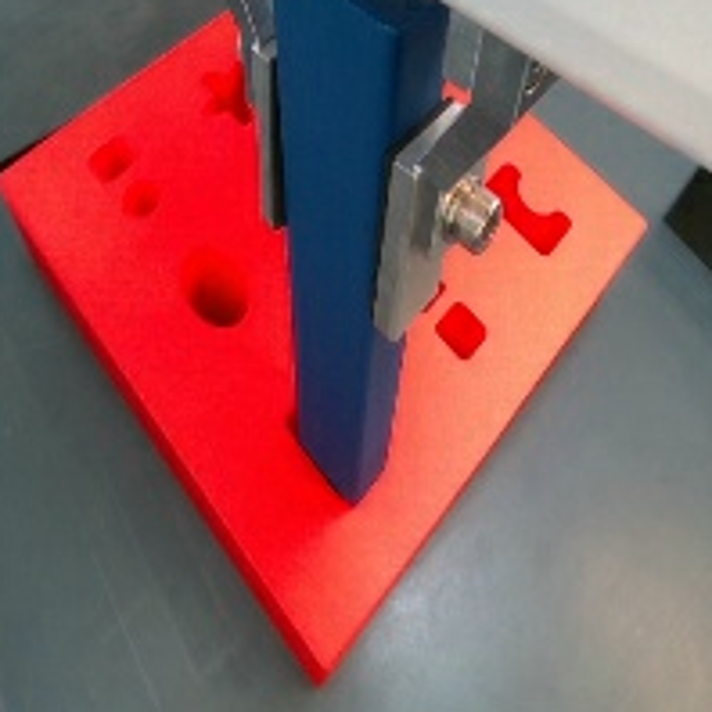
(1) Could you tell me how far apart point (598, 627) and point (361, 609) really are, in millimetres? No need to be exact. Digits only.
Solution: 124
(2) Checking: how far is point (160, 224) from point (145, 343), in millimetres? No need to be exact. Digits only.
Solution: 48
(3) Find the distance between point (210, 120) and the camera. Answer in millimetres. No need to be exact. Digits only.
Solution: 284
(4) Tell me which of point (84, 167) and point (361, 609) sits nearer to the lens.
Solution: point (361, 609)
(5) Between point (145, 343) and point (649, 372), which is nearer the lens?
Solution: point (145, 343)
